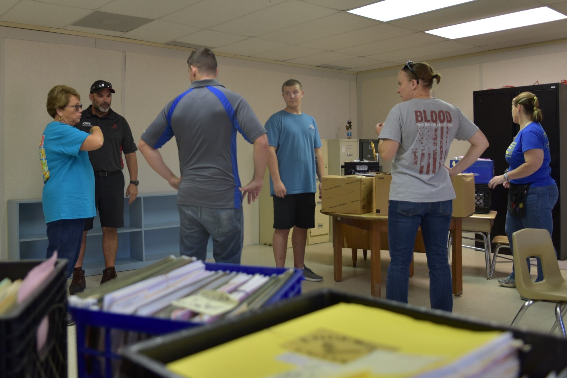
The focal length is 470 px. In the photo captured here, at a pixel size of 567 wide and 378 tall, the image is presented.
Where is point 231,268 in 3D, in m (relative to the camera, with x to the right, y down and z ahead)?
(-0.12, 0.18, 1.10)

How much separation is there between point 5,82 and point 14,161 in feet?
2.42

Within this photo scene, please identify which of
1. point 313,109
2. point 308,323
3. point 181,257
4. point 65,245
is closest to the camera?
point 308,323

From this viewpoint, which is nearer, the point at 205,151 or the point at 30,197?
the point at 205,151

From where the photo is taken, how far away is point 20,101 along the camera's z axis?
178 inches

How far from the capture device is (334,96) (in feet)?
24.2

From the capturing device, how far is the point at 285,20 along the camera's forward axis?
455 centimetres

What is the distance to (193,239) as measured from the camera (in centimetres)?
227

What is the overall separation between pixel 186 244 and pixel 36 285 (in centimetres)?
154

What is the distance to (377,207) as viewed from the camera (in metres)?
3.60

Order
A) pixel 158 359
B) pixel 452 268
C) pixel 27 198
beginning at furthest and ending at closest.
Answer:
pixel 27 198, pixel 452 268, pixel 158 359

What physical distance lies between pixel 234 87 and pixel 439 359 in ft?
19.0

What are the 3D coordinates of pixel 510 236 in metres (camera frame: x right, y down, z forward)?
(1.84, 0.39, 3.84)

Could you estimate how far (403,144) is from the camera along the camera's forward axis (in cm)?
250

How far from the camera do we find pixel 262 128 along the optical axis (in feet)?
7.34

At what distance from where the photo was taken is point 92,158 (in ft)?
13.2

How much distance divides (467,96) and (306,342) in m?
6.38

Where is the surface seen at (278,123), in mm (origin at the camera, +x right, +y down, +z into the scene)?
(-38, -524, 3812)

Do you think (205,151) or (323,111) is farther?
(323,111)

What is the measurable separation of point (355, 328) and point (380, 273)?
119 inches

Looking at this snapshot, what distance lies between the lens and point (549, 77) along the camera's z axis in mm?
5617

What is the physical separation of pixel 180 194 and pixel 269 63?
179 inches

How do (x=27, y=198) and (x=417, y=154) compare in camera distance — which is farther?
(x=27, y=198)
